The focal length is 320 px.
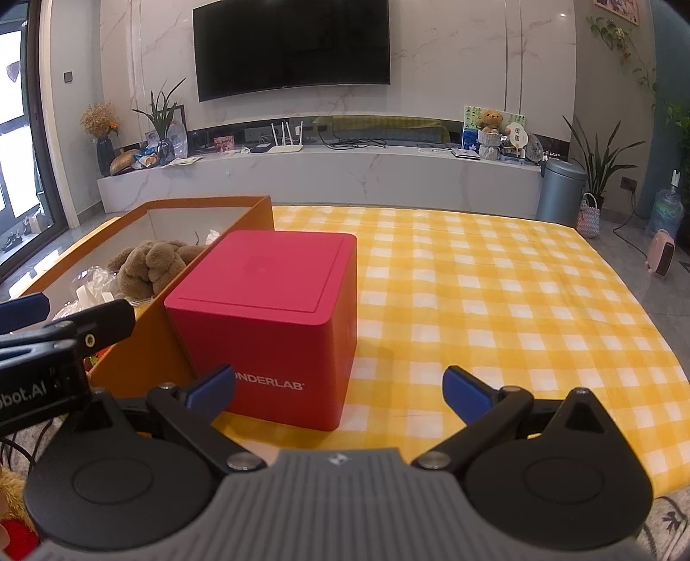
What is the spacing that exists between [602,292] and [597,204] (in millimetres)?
1596

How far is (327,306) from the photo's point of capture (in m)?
0.18

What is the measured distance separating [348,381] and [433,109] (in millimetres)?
1804

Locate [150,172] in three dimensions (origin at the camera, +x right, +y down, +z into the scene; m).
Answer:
(-1.311, -0.813, 1.839)

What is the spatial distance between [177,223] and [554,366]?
49.6cm

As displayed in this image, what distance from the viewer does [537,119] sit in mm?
1468

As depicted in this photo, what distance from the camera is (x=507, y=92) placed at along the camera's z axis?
1423 mm

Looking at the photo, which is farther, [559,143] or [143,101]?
[143,101]

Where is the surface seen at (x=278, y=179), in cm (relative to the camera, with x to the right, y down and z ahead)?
(-36.0, -63.8, 175.8)

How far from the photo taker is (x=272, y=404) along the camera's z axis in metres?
0.22

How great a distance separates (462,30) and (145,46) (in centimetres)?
208.5

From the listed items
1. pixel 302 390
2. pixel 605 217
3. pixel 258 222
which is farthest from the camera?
pixel 605 217

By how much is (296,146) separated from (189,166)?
69.9cm

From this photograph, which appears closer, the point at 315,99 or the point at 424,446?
the point at 424,446

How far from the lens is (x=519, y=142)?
1495mm

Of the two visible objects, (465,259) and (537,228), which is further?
(537,228)

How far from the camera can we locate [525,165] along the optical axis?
1508mm

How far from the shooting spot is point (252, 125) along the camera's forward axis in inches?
71.30

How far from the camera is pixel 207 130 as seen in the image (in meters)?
1.87

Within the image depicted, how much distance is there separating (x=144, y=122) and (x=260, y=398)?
251.4cm

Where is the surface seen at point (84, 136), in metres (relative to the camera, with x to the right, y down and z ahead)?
(-2.063, -1.239, 1.746)

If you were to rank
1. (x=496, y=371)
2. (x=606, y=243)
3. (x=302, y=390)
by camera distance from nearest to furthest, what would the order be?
(x=302, y=390) → (x=496, y=371) → (x=606, y=243)

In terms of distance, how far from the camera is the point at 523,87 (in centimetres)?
137.7
